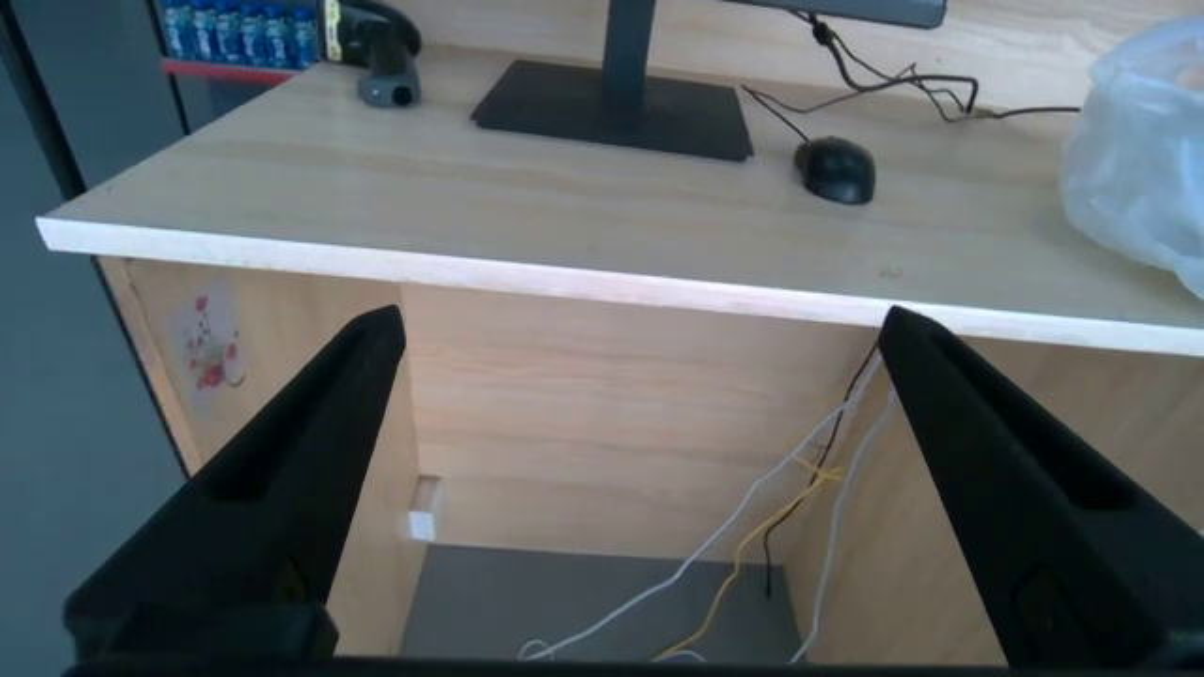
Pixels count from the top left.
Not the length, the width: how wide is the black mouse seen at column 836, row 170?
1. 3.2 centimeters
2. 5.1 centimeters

2

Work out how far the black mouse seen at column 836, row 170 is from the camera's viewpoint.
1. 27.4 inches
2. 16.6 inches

2

